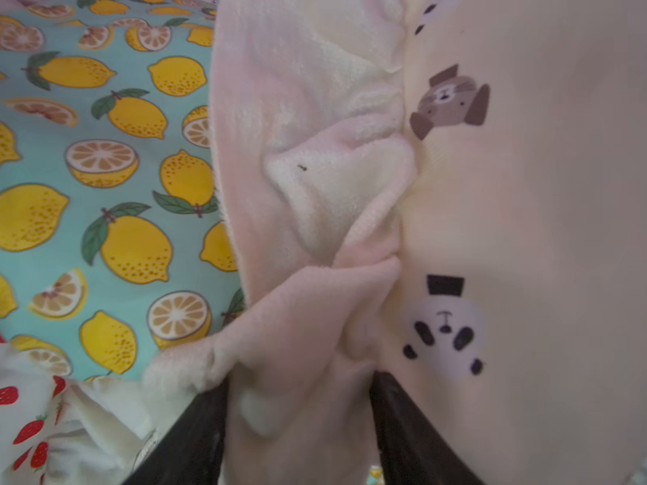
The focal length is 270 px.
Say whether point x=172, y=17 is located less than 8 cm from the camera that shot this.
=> No
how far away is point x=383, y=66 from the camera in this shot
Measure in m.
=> 0.137
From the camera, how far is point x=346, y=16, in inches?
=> 5.2
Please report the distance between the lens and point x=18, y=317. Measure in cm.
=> 8.3
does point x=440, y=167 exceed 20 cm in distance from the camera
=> No
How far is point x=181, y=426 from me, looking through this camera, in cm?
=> 6.8
